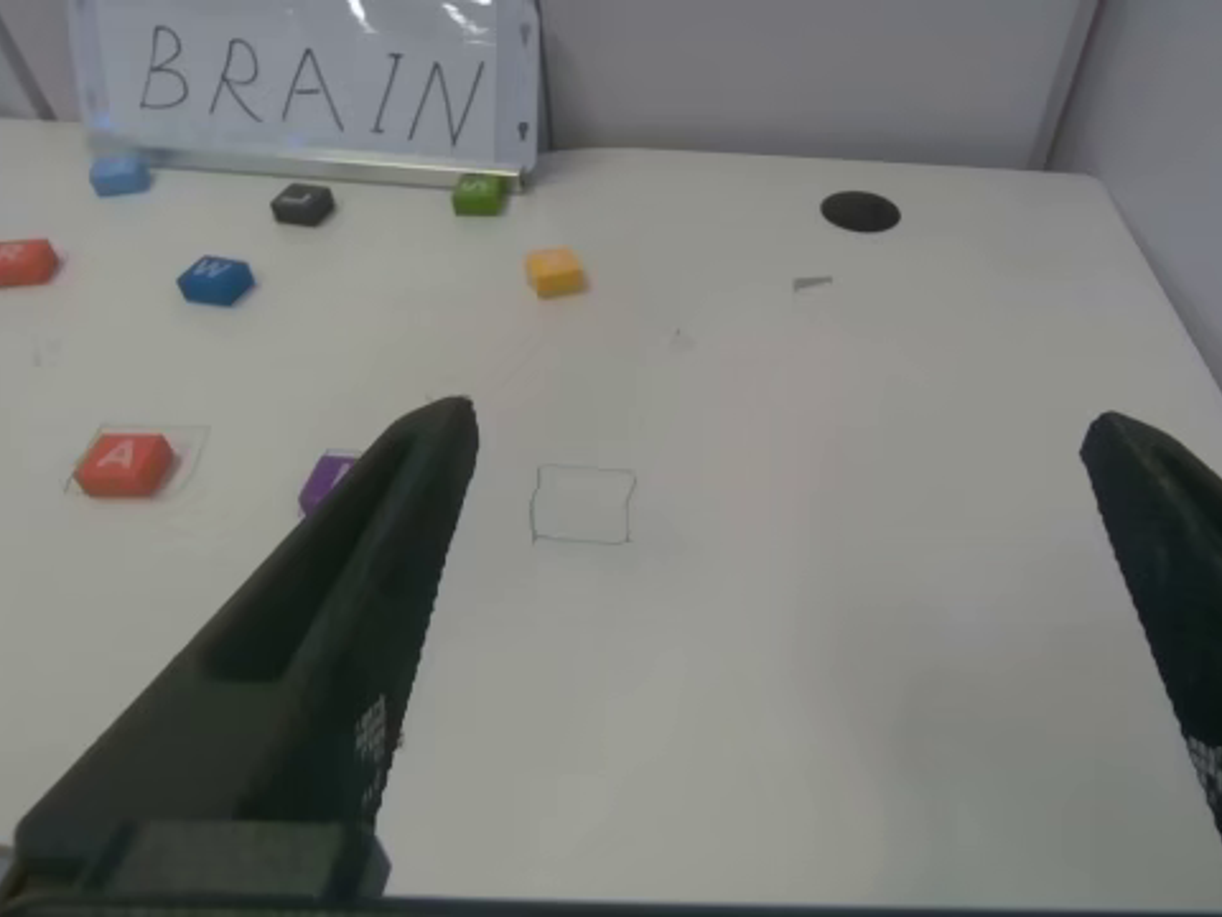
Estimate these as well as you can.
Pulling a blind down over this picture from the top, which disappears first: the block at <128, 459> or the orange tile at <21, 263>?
the orange tile
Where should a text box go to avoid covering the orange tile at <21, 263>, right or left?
right
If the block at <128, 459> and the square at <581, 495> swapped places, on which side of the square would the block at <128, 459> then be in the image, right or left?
right
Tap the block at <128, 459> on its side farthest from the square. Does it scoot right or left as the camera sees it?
right
